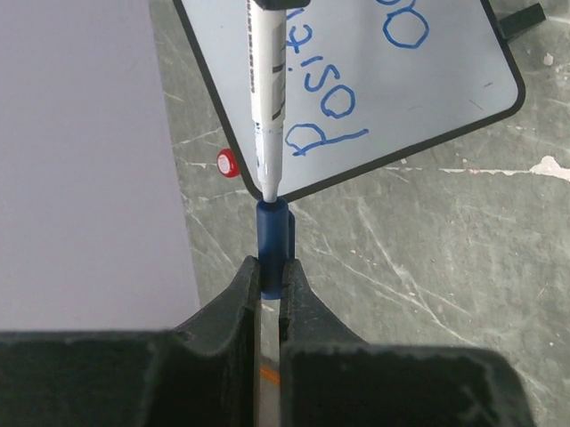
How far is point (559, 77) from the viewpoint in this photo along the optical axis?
0.28 meters

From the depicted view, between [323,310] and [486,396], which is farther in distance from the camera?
[323,310]

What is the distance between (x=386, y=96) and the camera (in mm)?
262

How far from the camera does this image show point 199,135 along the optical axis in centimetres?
62.0

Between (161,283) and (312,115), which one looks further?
(161,283)

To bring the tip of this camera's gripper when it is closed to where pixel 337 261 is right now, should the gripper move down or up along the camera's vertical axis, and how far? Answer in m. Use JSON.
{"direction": "down", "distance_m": 0.041}

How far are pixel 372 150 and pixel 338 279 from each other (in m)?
0.26

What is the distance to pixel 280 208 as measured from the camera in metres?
0.13

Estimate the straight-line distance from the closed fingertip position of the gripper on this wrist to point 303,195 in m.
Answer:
0.11

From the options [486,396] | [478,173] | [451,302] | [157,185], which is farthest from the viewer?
[157,185]

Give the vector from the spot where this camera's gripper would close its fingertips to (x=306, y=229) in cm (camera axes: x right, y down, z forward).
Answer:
(3.1, 0.3, 35.2)

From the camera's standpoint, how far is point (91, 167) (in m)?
0.60

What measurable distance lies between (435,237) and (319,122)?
0.631ft

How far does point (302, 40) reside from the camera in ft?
0.85

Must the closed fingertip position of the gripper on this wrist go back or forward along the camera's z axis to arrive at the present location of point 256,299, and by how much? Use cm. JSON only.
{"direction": "back", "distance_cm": 5.3}

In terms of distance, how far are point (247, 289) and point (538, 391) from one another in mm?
367

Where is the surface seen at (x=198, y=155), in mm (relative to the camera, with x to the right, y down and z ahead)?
(-142, -96, 637)

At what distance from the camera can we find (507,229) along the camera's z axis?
0.33m

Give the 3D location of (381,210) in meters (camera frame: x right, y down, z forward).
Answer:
(0.104, -0.003, 0.412)

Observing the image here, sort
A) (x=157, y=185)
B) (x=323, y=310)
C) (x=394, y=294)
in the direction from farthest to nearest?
(x=157, y=185), (x=394, y=294), (x=323, y=310)

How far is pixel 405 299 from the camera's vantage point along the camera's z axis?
16.46 inches

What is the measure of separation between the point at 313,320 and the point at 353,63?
22.2 cm

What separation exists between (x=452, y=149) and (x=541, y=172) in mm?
74

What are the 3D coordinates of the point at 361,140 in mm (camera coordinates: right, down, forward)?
(51, -49, 258)

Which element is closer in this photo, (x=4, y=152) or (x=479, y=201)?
(x=479, y=201)

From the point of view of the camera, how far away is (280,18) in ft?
0.30

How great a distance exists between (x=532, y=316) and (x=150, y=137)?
60.1 cm
